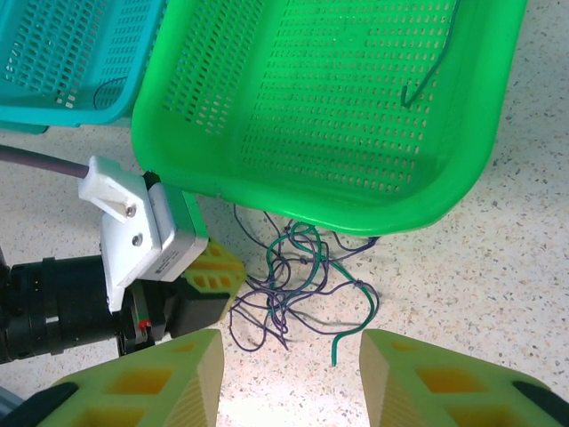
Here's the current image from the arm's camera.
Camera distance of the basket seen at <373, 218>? Its depth is about 19.1 cm.
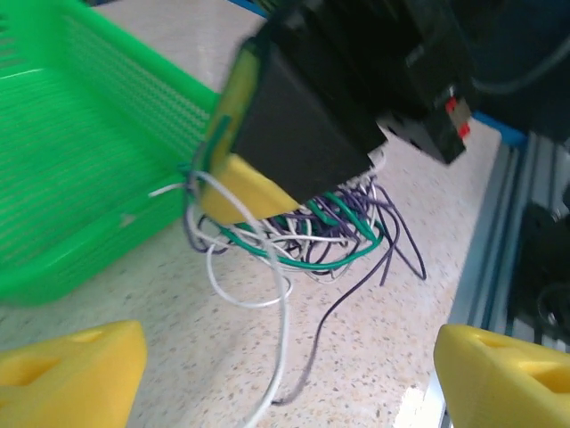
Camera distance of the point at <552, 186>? Its depth is about 51.9 cm.
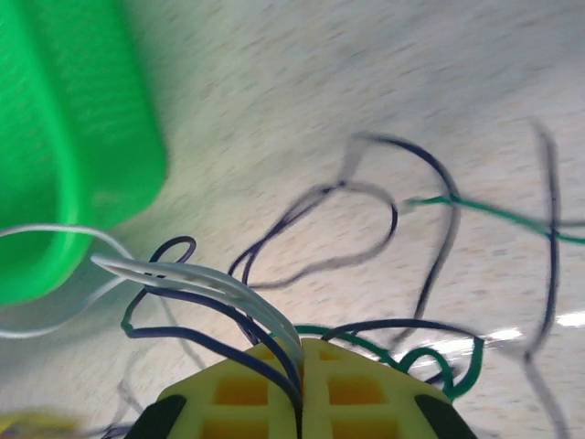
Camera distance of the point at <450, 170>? Its depth is about 17.8 cm.
